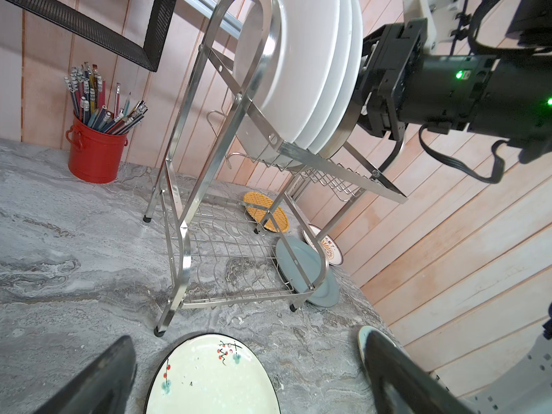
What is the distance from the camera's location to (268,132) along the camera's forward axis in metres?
0.223

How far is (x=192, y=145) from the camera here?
0.672m

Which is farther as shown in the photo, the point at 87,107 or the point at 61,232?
the point at 87,107

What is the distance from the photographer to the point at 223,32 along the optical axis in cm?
54.1

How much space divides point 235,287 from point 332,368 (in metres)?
0.261

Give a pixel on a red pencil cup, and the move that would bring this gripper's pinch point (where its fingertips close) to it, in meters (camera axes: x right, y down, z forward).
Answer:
(95, 154), offset (-0.344, -0.151, 0.328)

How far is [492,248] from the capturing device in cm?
69.4

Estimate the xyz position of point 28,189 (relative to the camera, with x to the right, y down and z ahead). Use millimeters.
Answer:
(-436, -30, 361)

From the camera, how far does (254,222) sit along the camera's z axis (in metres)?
0.714

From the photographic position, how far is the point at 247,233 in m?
0.656

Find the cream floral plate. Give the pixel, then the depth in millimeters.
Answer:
(211, 380), 330 millimeters

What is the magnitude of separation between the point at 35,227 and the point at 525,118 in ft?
1.942

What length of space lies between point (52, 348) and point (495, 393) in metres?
0.633

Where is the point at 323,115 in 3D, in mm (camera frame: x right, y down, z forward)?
(44, -82, 233)

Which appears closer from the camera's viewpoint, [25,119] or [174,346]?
[174,346]

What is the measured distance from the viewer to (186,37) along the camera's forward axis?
504 millimetres

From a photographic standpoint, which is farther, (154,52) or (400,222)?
(400,222)

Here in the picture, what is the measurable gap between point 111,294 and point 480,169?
938 millimetres

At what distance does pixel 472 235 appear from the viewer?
0.721 meters
